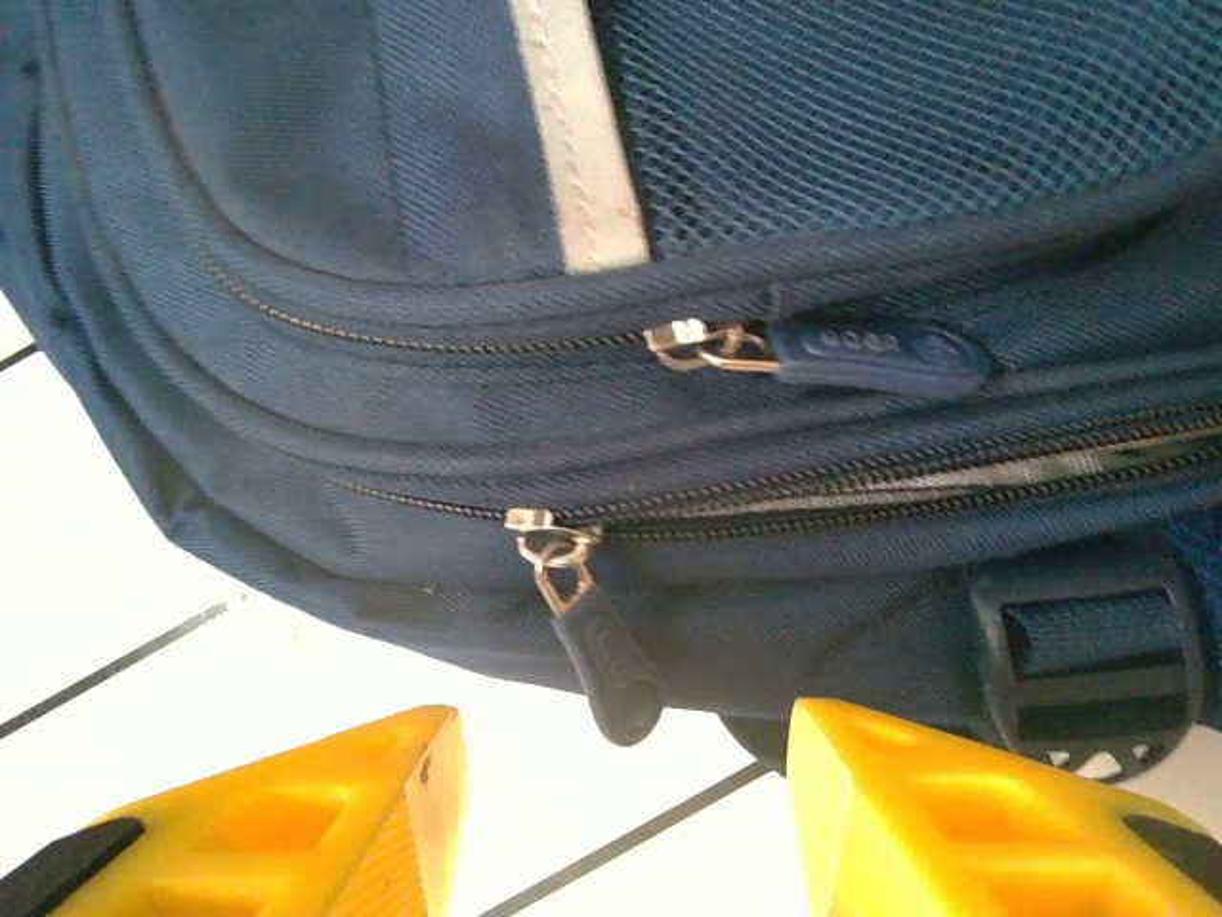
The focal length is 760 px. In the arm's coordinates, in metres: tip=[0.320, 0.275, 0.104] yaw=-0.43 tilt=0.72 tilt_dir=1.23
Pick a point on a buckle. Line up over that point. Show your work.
Buckle: pixel (1089, 650)
Where the gripper would land: (640, 726)
Gap right in the picture ≈ 0.072 m
Gap up in the picture ≈ 0.010 m
Picture right, in the arm's axes = (cos(yaw), sin(yaw)) = (cos(-0.43), sin(-0.43)) = (0.909, -0.417)
Picture up, in the arm's axes = (-sin(yaw), cos(yaw)) = (0.417, 0.909)
Move = gap right · picture right + gap up · picture up = 0.072 · (0.909, -0.417) + 0.010 · (0.417, 0.909) = (0.070, -0.021) m
Target = tip + move = (0.320, 0.275) + (0.070, -0.021) = (0.390, 0.254) m
Length of the move = √(0.070² + (-0.021)²) = 0.073 m
Lined up before moving (within 0.02 m)? 0.073 ≥ 0.02, so no
